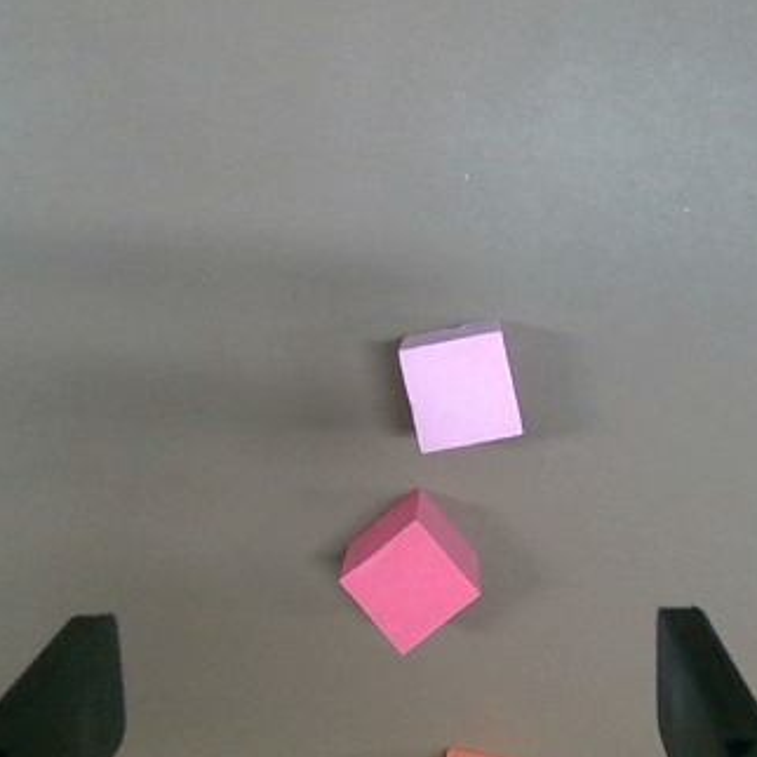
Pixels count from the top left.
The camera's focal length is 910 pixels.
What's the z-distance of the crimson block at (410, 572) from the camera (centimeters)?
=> 52.3 cm.
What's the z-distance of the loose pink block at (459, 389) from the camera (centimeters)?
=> I'd say 51.3 cm.
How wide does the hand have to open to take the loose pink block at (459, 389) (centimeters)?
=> My estimate is 6.1 cm.
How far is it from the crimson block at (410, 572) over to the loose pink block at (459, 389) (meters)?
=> They're about 0.111 m apart.
